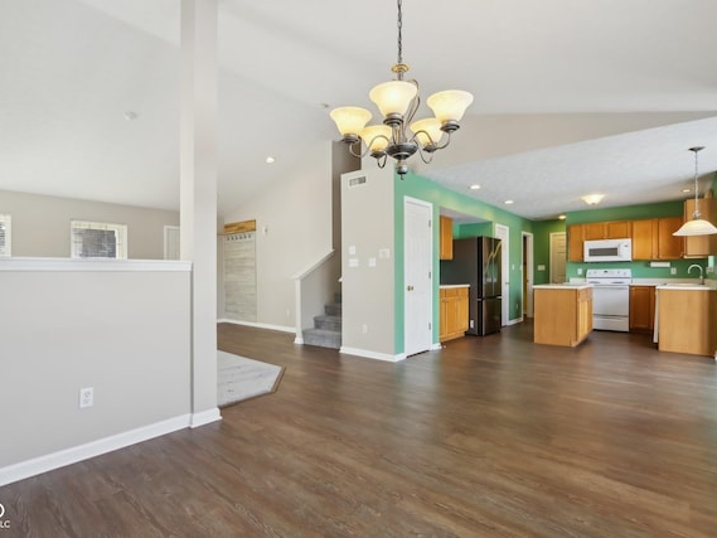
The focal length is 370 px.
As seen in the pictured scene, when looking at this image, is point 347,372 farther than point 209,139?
Yes

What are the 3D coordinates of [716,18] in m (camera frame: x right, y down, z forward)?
(1.99, -1.40, 2.09)

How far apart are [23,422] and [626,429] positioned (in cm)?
378

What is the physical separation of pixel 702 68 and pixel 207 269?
12.4 ft

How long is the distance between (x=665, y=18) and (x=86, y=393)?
4053 millimetres

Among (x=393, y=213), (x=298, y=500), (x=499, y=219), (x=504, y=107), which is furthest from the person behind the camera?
(x=499, y=219)

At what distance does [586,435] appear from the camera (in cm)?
252

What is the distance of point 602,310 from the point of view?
7.15 meters

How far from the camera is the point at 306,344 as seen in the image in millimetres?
5680

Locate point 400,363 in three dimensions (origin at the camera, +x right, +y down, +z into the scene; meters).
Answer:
(0.50, 1.15, 4.51)

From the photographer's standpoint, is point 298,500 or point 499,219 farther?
point 499,219

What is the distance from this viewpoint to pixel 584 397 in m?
3.27

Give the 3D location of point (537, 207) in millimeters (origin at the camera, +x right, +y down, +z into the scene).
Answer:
(3453, -1193, 7204)

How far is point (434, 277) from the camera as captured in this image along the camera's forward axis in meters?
5.42

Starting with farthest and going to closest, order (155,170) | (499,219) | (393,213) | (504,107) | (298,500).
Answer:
(499,219) → (155,170) → (393,213) → (504,107) → (298,500)

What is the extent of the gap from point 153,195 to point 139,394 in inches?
222

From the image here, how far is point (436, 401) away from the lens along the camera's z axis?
3.19 metres

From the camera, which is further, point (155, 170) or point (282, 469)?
point (155, 170)

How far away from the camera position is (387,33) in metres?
2.76

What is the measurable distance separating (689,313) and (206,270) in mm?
6133

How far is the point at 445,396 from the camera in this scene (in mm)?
3314

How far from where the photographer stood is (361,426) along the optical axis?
8.75 feet

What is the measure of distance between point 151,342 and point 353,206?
3.18 meters
